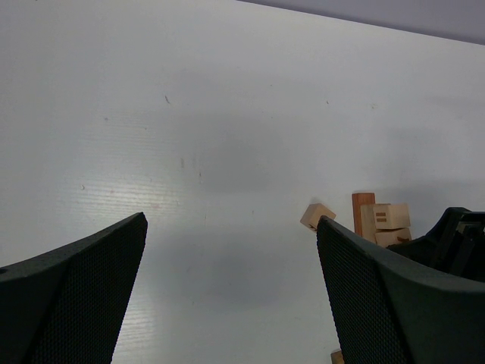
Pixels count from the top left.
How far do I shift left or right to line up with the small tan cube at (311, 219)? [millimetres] 96 millimetres right
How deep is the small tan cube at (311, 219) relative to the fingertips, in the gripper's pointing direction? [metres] 0.134 metres
